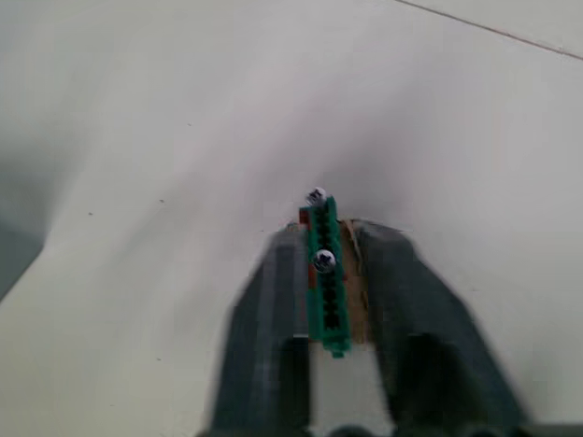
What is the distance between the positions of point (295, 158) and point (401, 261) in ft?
0.273

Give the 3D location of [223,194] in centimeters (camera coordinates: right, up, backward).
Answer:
(-2.7, 1.0, -14.6)

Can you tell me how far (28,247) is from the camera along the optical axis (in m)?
0.145

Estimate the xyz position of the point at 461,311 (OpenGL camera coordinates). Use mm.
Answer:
(31, -17, -67)

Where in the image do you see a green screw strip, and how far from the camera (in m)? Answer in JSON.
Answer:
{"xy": [323, 274], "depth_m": 0.096}

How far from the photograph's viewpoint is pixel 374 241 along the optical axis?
0.083m

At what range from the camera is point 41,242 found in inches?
5.72

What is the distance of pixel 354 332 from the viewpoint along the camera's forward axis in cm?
9.6

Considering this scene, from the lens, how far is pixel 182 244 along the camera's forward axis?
0.140 metres

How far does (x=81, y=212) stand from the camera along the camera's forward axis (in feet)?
0.487

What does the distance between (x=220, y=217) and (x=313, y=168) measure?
4.1 centimetres

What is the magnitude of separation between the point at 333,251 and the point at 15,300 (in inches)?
4.83

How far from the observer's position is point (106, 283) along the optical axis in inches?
5.35

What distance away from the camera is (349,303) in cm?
9.7

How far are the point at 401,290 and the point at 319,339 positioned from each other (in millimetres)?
32
